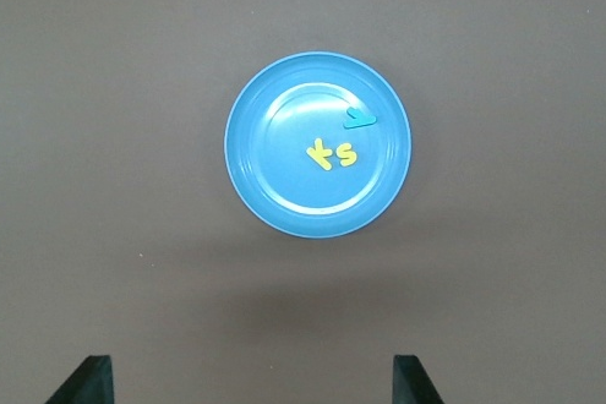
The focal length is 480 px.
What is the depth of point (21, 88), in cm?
54.0
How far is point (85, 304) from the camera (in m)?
0.56
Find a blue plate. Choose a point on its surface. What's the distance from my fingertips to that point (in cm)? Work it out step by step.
Where the fingertips would meet: at (254, 366), depth ≈ 16.4 cm
Blue plate: at (317, 143), depth ≈ 52.1 cm
Forward = object depth - fingertip depth = 52.1 - 16.4 = 35.7 cm
Right of the fingertips ≈ 4.7 cm
Down from the fingertips ≈ -10.9 cm
Total distance = √(forward² + right² + down²) = √(35.7² + 4.7² + (-10.9)²) = 37.6 cm
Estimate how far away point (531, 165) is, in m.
0.52
